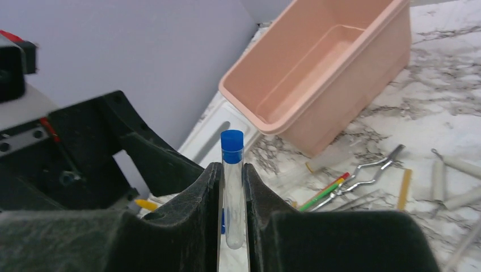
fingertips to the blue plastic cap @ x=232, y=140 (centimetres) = 2.2
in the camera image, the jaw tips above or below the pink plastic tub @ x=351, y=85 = below
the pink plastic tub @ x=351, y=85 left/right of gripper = right
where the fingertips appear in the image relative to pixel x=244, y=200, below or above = above
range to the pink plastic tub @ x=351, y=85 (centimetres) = 36.1
